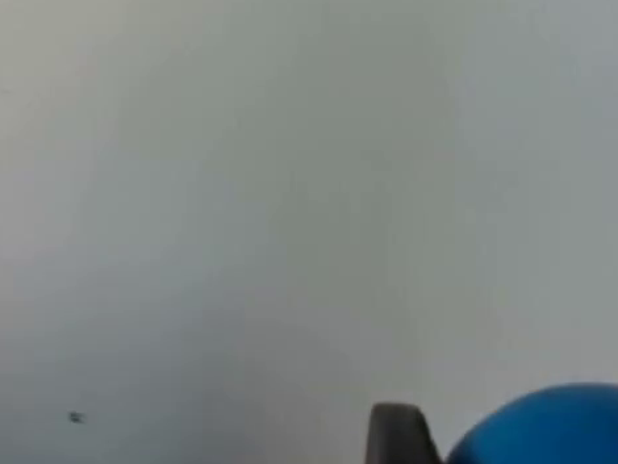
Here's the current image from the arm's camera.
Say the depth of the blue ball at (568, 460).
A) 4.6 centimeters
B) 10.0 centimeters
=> B
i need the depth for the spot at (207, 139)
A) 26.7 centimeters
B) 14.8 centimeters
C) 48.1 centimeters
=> A
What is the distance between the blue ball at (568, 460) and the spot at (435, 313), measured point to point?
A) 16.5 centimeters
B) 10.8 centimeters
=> A
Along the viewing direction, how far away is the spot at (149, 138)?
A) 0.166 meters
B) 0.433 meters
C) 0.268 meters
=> C
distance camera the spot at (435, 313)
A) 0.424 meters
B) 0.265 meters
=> B
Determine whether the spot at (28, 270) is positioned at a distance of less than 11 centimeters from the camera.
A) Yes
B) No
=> B
